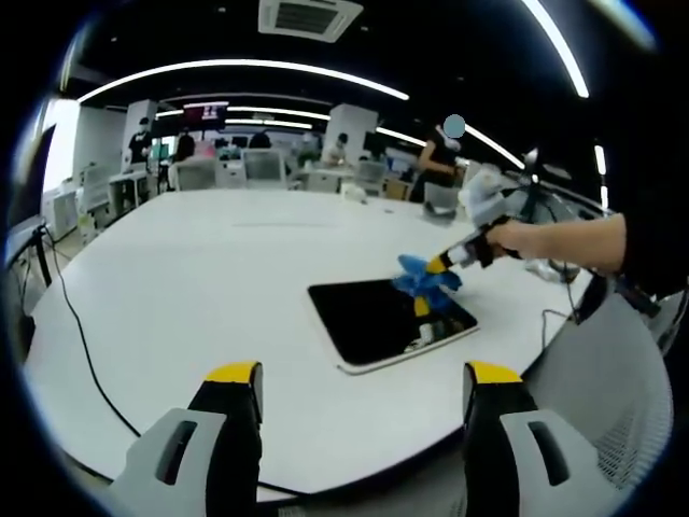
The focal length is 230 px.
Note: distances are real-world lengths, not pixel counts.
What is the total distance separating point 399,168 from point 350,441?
5.597 m

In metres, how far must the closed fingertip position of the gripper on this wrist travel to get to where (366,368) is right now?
0.104

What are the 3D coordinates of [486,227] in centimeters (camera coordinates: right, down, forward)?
(18.4, -5.1, 29.3)

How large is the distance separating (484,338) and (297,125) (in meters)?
6.018

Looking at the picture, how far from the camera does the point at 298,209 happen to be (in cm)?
76.6

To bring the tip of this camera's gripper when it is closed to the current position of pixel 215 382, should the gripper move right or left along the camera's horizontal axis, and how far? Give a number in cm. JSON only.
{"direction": "left", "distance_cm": 5.9}

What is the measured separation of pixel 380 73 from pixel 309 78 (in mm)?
1657

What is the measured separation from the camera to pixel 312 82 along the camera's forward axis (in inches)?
153.23

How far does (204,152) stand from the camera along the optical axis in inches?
79.43

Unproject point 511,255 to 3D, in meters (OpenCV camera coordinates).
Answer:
(0.239, -0.011, 0.302)

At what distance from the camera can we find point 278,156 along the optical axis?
1.691 meters

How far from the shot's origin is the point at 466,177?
1.119 m

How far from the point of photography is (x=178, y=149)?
137.1 centimetres

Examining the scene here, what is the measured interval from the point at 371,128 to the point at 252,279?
220.74 inches

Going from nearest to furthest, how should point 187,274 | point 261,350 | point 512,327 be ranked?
1. point 261,350
2. point 187,274
3. point 512,327

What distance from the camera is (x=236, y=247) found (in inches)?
16.28

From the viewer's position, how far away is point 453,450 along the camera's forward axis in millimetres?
135

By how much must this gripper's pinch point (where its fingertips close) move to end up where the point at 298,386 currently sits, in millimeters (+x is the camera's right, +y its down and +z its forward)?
(-52, 61, 58)

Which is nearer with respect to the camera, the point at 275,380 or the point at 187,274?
the point at 275,380

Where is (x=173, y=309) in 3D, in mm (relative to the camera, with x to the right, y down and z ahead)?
(-237, 60, 219)

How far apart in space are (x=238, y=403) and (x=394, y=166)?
5604 millimetres

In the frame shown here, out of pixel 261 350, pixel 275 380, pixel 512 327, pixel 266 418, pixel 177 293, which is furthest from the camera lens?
pixel 512 327

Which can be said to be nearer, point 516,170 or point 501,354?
point 501,354

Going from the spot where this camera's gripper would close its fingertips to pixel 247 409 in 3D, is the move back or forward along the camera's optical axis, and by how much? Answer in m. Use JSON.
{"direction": "back", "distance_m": 0.059}

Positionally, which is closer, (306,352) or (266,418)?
(266,418)

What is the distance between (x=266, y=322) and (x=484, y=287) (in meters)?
0.434

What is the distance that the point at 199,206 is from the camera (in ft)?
2.122
